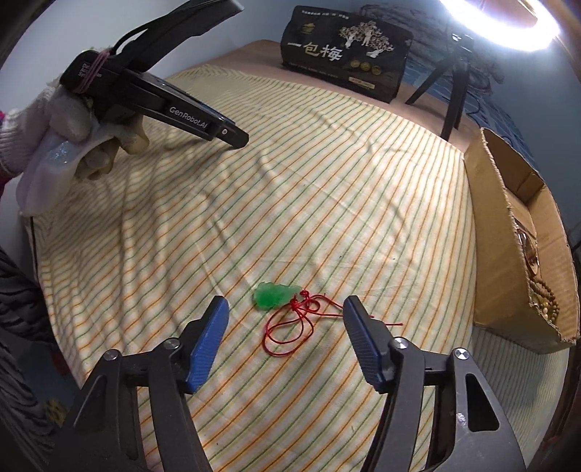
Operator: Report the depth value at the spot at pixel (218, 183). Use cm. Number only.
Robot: 18.7
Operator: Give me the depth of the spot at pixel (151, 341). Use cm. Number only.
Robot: 12.0
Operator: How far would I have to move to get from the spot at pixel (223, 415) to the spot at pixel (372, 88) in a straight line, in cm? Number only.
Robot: 45.3
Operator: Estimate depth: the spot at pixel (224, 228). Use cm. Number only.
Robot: 16.5
